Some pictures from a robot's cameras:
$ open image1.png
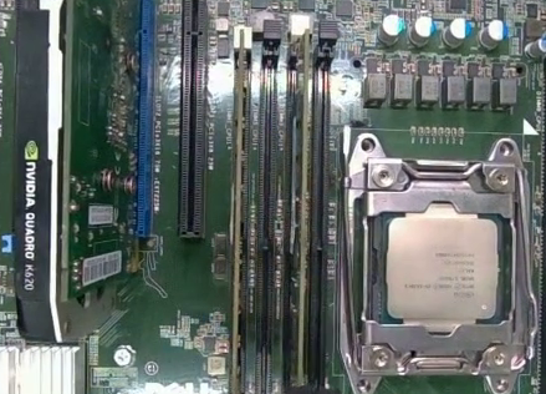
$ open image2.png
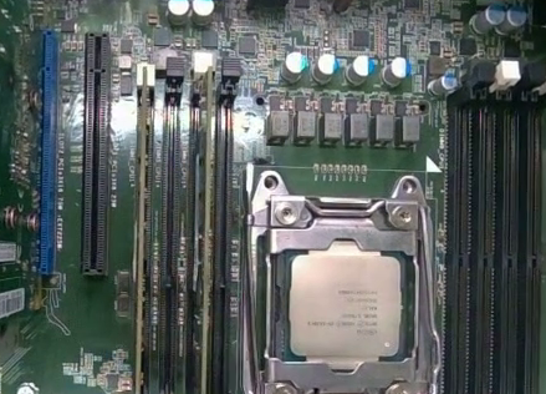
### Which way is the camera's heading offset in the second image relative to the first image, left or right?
Right

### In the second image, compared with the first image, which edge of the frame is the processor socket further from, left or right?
Right

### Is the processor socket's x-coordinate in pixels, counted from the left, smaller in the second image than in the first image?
Yes

